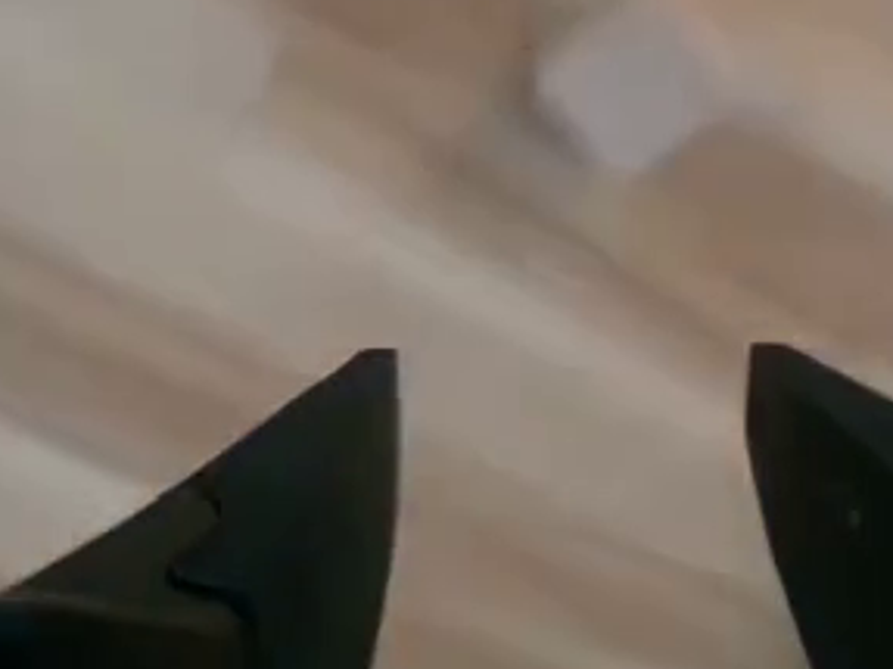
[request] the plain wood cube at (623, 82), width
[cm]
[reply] About 3.8 centimetres.
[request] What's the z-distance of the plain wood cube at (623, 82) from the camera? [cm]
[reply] About 23.1 centimetres.
